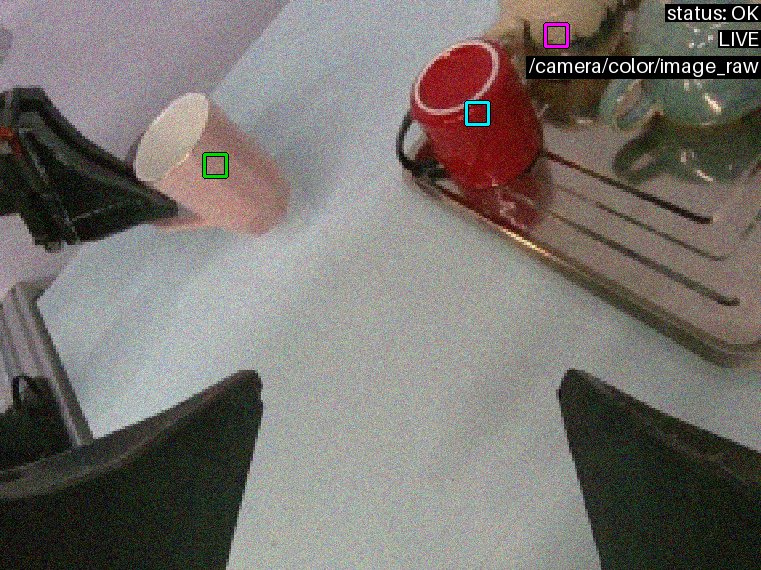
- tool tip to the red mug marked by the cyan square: 29.0 cm.
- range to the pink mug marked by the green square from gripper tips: 33.3 cm.
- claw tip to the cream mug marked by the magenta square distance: 36.8 cm.
